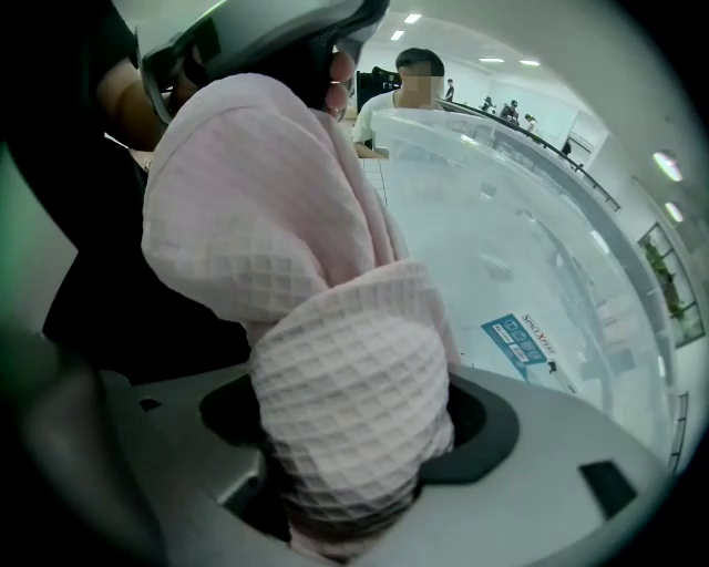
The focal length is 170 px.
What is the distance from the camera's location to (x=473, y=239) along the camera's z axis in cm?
42.7

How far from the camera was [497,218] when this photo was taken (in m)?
0.479

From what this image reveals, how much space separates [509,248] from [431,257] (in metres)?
0.296

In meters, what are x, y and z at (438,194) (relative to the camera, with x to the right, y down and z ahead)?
(0.301, -0.306, 0.529)

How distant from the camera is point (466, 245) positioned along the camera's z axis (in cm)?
41.6

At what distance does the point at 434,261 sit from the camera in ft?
1.276

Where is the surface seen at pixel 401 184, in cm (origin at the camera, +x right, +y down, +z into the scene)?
(17.3, -35.1, 56.0)

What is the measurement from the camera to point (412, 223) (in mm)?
458

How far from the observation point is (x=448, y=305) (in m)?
0.329

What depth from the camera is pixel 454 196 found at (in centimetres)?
52.6

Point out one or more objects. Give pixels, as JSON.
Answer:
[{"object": "basket", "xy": [522, 244]}]

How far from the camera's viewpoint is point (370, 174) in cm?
60.0

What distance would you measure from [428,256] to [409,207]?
0.196m
